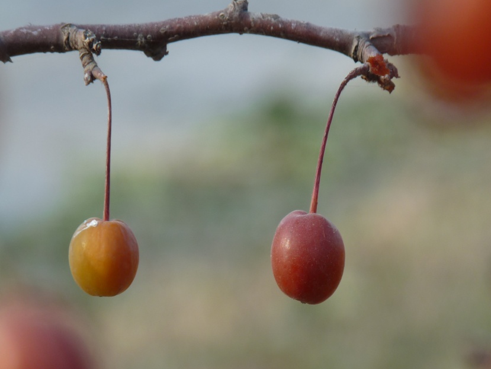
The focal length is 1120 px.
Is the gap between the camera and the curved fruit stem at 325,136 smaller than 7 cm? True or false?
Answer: false
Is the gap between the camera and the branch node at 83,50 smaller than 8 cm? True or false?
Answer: false
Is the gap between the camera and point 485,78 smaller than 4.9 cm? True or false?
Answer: false
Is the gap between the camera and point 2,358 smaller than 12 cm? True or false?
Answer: false
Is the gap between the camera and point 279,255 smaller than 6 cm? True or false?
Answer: false
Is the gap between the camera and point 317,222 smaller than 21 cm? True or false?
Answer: true
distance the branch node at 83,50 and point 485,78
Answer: 6.8 cm
